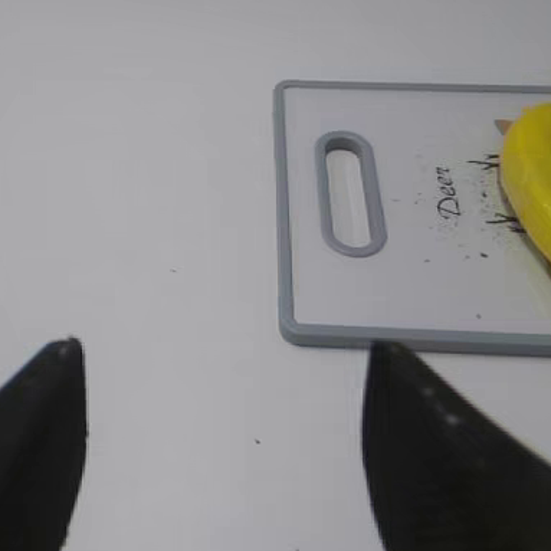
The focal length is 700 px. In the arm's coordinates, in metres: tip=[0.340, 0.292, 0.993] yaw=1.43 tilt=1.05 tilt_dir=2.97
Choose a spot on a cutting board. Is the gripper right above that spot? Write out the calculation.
Cutting board: at (307, 243)
Where the gripper would land: below the picture
Gap right in the picture: about 0.068 m
Gap up in the picture: about 0.212 m
Picture right, in the arm's axes = (cos(yaw), sin(yaw)) = (cos(1.43), sin(1.43)) = (0.140, 0.990)
Picture up, in the arm's axes = (-sin(yaw), cos(yaw)) = (-0.990, 0.140)
Move = gap right * picture right + gap up * picture up = 0.068 * (0.140, 0.990) + 0.212 * (-0.990, 0.140) = (-0.200, 0.097) m
Goal = tip + move = (0.340, 0.292) + (-0.200, 0.097) = (0.140, 0.389) m
Distance to move = sqrt((-0.200)^2 + 0.097^2) = 0.222 m
Lined up (within 0.02 m)? 0.222 >= 0.02, so no
